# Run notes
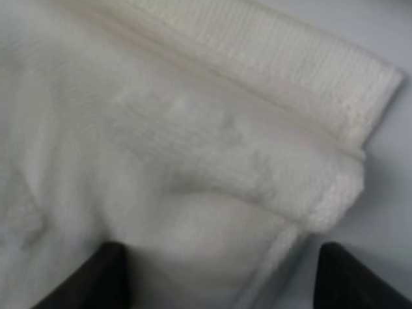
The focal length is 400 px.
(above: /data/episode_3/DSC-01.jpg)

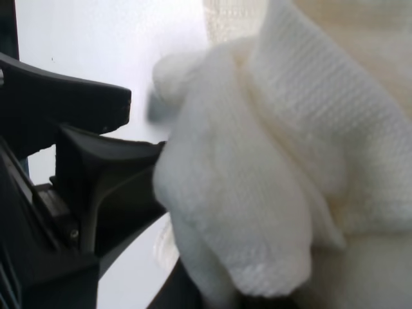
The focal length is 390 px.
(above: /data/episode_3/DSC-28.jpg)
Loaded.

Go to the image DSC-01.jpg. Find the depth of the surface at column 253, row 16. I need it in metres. Around 0.094 m
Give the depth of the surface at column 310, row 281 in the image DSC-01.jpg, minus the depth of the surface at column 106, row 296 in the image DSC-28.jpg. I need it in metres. -0.199 m
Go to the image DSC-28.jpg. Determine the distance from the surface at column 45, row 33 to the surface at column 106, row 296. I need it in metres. Around 0.211 m
